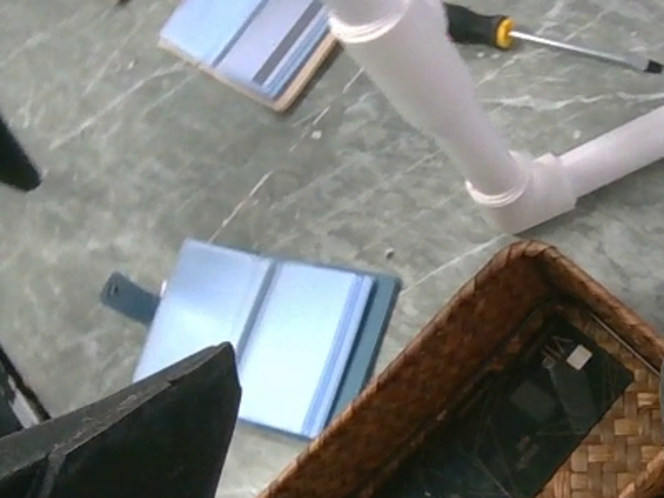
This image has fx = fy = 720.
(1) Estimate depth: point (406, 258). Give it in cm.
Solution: 42.9 cm.
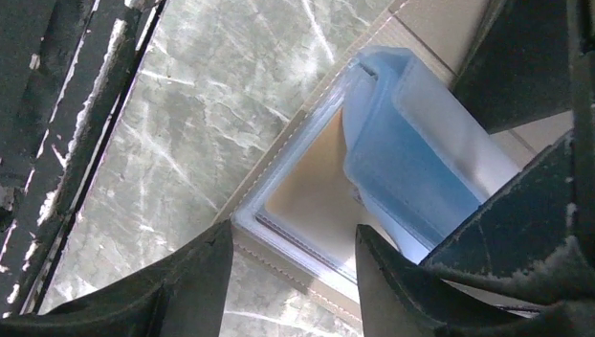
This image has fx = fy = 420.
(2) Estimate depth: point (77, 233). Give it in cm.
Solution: 15.5 cm.
